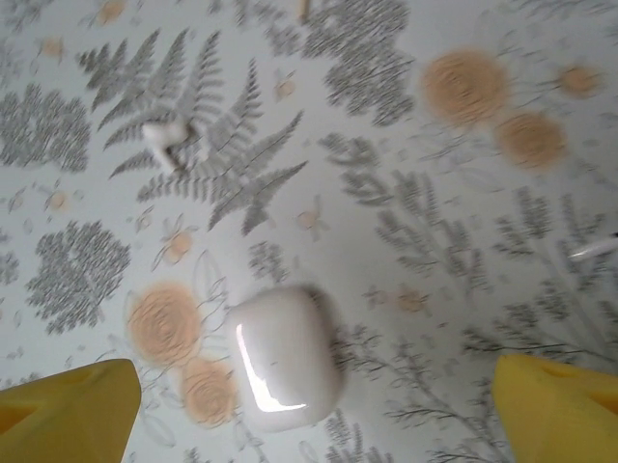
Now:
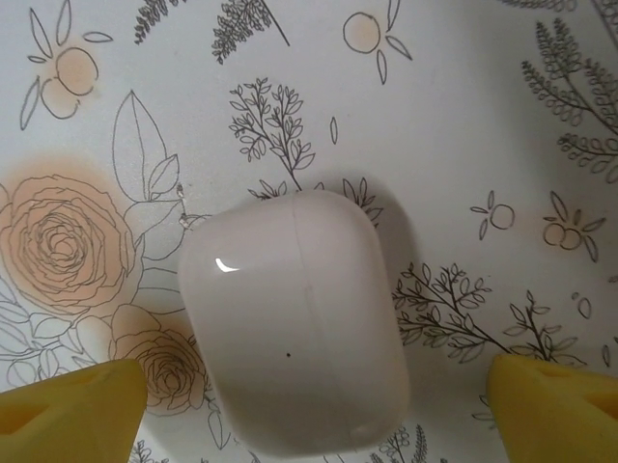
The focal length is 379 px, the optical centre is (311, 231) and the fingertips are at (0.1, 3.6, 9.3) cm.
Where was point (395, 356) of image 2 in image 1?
[327, 365]
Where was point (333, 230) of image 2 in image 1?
[292, 304]
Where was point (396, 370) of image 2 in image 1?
[328, 372]
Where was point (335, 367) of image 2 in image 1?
[295, 369]
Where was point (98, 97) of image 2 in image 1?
[190, 254]
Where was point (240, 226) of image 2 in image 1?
[252, 305]
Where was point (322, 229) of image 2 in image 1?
[287, 303]
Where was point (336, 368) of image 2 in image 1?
[296, 370]
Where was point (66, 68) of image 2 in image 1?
[177, 242]
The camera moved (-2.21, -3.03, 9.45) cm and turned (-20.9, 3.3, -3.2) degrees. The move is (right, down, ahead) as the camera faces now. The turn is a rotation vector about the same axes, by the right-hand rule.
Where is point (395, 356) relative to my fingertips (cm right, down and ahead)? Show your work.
In image 1: (327, 365)
Lens distortion: small
Corrected for the turn = (327, 365) rotated by (20.9, -3.3, 3.2) degrees = (301, 222)
Parallax in y = 222 − 356 = -134 px
Pixels from centre = 222 − 231 = -9 px
Depth = (focal length × move down − pixels from centre × move ahead) ÷ parallax = (379 × (-3.03) − (-9) × 9.45) ÷ (-134) = (-1148.37 − (-85.05)) ÷ (-134) = -1063.32 ÷ (-134) = 7.9 cm
Right of the camera = (x − centre x) × depth ÷ focal length = (395 − 311) × 7.9 ÷ 379 = 1.8 cm
Down from the camera = (y − centre y) × depth ÷ focal length = (356 − 231) × 7.9 ÷ 379 = 2.6 cm
Offset = (right, down, depth) − fingertips = (1.8, 2.6, 7.9) − (0.1, 3.6, 9.3) = (1.7, -1.0, -1.4) cm
If I closed now, would that point be between the fingertips? maybe
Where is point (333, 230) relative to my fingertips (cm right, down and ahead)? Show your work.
In image 1: (292, 304)
Lens distortion: small
Corrected for the turn = (292, 304) rotated by (20.9, -3.3, 3.2) degrees = (270, 162)
Parallax in y = 162 − 230 = -68 px
Pixels from centre = 162 − 231 = -69 px
Depth = (focal length × move down − pixels from centre × move ahead) ÷ parallax = (379 × (-3.03) − (-69) × 9.45) ÷ (-68) = (-1148.37 − (-652.05)) ÷ (-68) = -496.32 ÷ (-68) = 7.3 cm
Right of the camera = (x − centre x) × depth ÷ focal length = (333 − 311) × 7.3 ÷ 379 = 0.4 cm
Down from the camera = (y − centre y) × depth ÷ focal length = (230 − 231) × 7.3 ÷ 379 = 0.0 cm
Offset = (right, down, depth) − fingertips = (0.4, 0.0, 7.3) − (0.1, 3.6, 9.3) = (0.3, -3.6, -2.0) cm
If I closed now, would that point be between the fingertips? no
